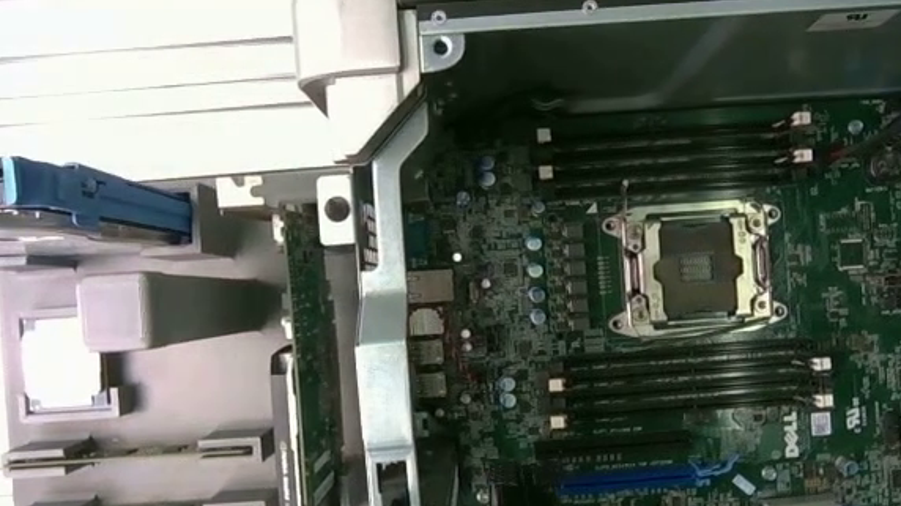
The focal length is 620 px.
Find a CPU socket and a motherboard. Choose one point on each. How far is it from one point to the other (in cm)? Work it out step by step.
CPU socket: at (697, 256), depth: about 35.2 cm
Motherboard: at (674, 309), depth: about 35.1 cm
Gap in the image plane: about 3.3 cm
Depth gap = 35.2 - 35.1 = 0.1 cm
Distance = sqrt(gap in the image plane^2 + depth gap^2) = sqrt(3.3^2 + 0.1^2) = 3.3 cm
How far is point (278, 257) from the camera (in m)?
0.362
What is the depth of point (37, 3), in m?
0.370
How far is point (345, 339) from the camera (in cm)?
36.7
